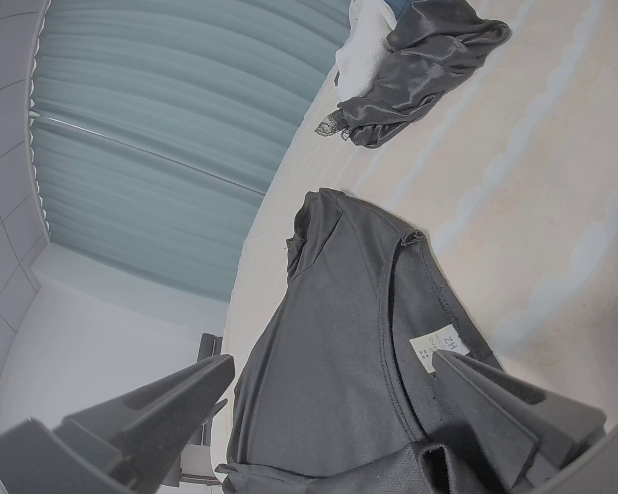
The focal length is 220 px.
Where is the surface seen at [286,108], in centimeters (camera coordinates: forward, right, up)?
(131.4, -16.4, 92.7)

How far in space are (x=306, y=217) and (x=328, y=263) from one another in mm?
123

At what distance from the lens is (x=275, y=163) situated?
5.136ft

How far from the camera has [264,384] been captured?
350 mm

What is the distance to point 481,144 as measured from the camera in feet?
0.40

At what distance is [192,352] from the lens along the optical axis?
7.025 ft

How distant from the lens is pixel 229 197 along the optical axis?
1727mm

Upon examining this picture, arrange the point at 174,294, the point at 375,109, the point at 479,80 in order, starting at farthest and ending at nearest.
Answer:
the point at 174,294 → the point at 375,109 → the point at 479,80

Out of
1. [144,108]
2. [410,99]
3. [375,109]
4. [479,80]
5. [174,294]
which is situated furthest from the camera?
[174,294]

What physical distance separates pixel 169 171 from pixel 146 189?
30.4 cm

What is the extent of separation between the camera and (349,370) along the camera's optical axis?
176 mm

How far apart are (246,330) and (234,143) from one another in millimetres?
1334

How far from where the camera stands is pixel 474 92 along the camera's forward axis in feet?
0.43

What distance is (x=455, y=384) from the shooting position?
6.3cm

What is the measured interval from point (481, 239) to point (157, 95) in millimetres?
1862

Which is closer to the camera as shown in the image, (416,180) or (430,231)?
(430,231)

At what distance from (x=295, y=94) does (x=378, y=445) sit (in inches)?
63.86

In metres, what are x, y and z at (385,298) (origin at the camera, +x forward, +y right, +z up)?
(0.165, 0.061, -0.041)

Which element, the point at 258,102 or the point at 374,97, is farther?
the point at 258,102

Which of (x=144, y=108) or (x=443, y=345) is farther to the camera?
(x=144, y=108)

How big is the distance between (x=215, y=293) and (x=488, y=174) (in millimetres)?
2830

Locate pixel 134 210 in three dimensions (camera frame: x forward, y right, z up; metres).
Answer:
(1.700, -1.620, 0.335)

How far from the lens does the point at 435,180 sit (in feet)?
0.52
